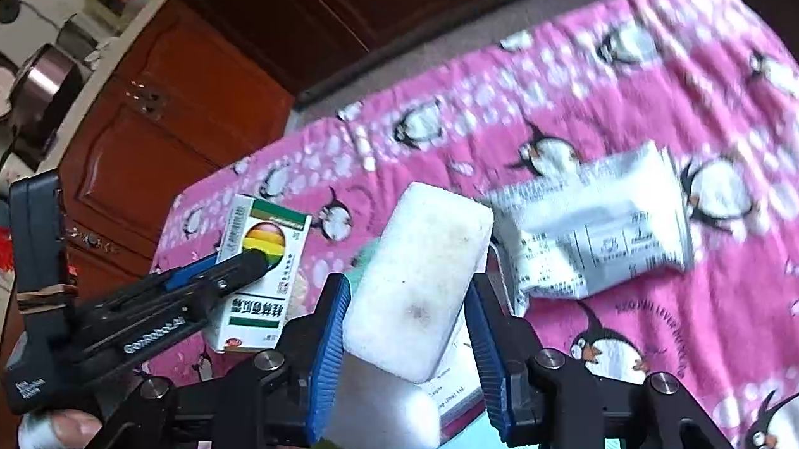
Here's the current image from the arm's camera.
The white foam block at <408, 298> is roughly 3.0 centimetres across.
Of the silver pouch at <577, 233> and the white foam block at <408, 298>, the one farther from the camera is the silver pouch.
The direct distance between the white foam block at <408, 298> and the silver pouch at <577, 233> works out to 11.7 centimetres.
